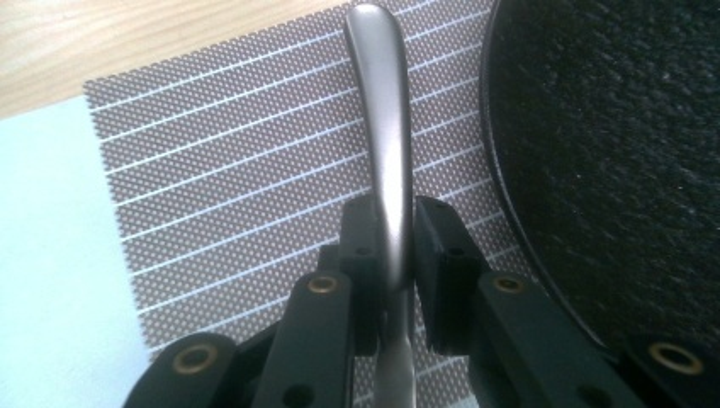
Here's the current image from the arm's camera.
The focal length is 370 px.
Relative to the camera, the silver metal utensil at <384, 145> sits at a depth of 97 mm.
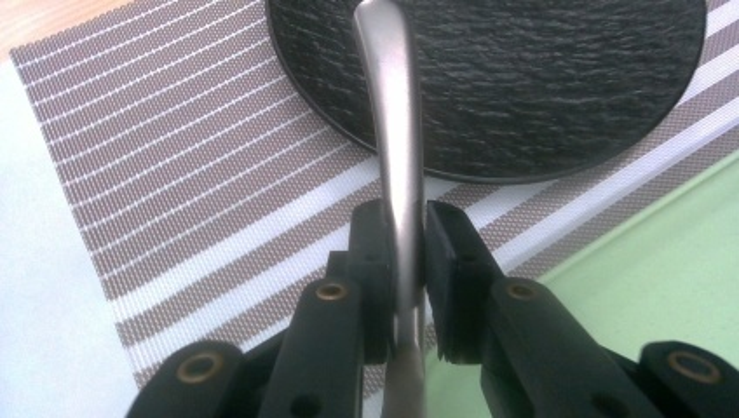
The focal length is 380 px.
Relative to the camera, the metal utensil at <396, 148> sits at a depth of 97 mm.
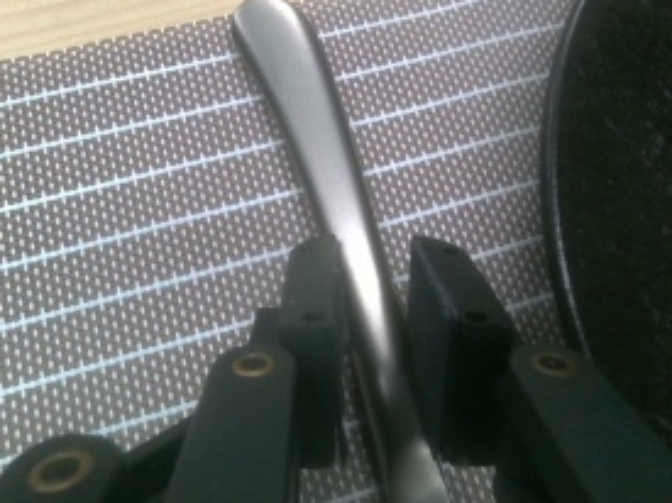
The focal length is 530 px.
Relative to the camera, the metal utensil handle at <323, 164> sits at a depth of 101 mm.
